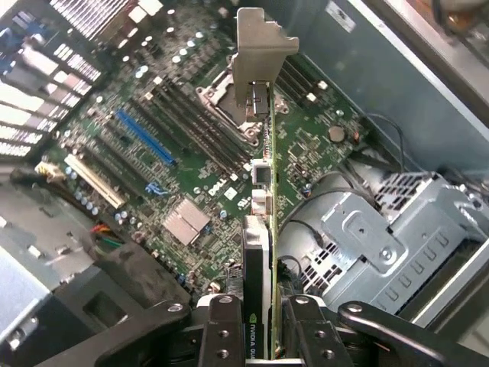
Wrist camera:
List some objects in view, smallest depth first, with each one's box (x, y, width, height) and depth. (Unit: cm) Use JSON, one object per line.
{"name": "black cable", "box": [279, 187, 96, 47], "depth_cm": 31.5}
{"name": "green motherboard", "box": [44, 2, 321, 292], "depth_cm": 37.0}
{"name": "black cable", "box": [289, 219, 35, 29], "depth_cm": 38.8}
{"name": "black cable", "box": [348, 151, 52, 22], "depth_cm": 39.3}
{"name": "black cable", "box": [340, 160, 35, 42], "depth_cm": 39.6}

